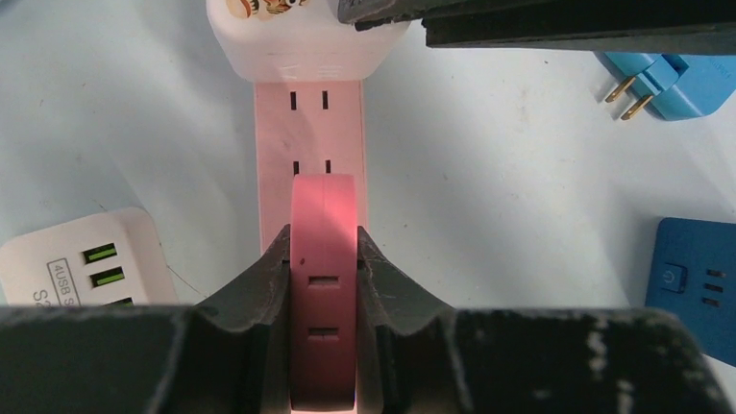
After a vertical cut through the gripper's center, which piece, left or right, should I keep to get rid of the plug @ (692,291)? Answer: Left.
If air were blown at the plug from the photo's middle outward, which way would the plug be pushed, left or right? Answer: Right.
